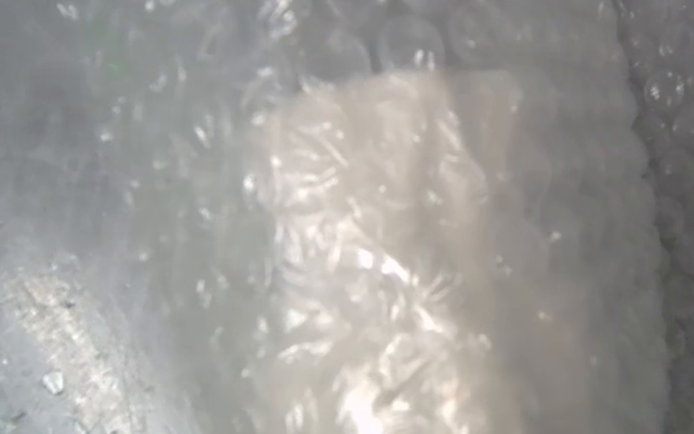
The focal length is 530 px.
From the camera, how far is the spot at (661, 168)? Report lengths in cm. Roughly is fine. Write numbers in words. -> Twelve centimetres.
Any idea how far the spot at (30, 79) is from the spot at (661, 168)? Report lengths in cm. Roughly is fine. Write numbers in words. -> Fourteen centimetres.
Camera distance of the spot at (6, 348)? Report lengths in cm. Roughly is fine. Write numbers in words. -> Twelve centimetres.
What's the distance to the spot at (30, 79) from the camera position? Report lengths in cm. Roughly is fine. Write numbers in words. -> Thirteen centimetres.
